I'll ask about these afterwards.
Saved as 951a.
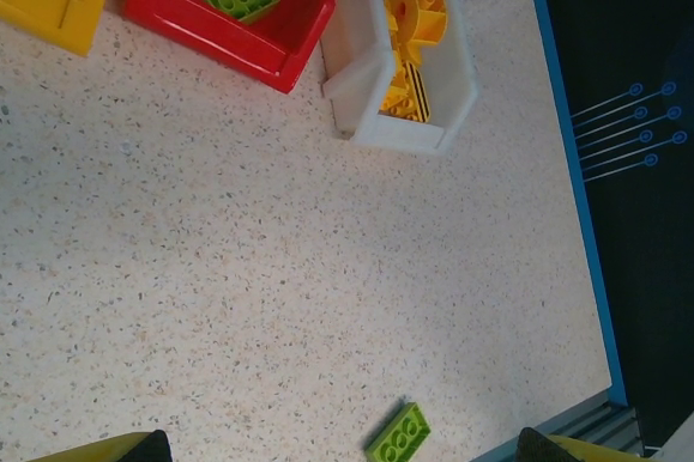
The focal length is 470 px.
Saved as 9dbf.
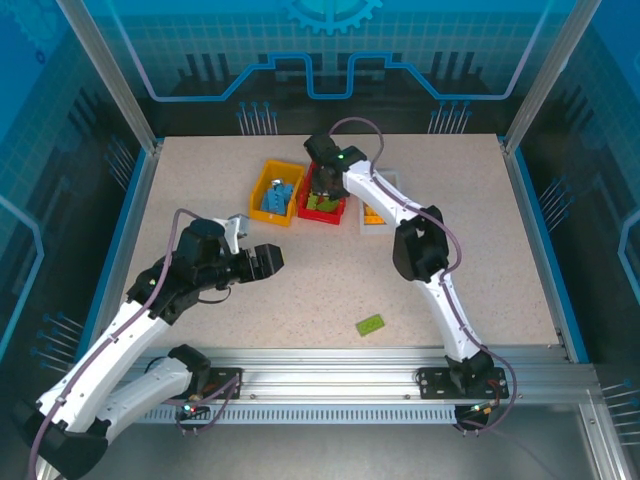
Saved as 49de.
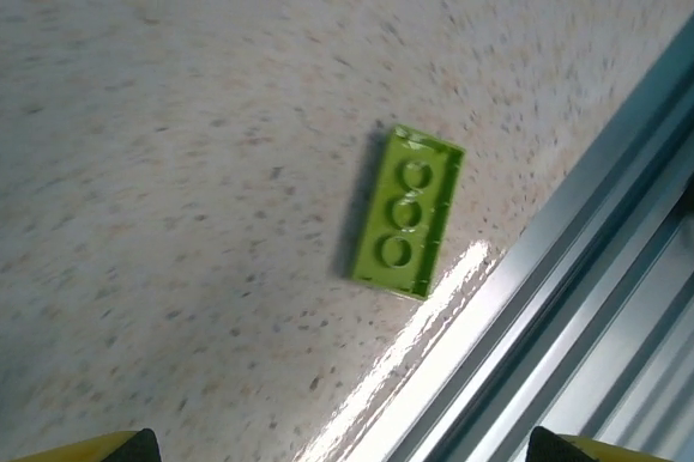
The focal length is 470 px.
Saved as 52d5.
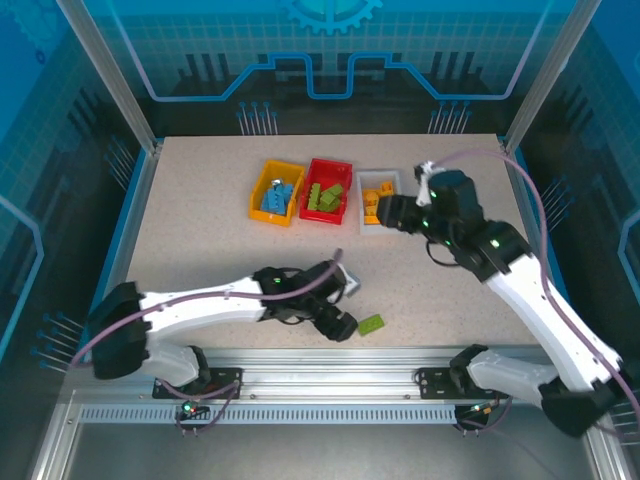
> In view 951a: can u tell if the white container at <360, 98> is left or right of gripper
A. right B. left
A
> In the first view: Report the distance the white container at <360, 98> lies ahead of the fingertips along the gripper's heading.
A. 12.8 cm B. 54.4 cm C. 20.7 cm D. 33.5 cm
D
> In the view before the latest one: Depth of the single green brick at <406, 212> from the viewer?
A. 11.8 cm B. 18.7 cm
B
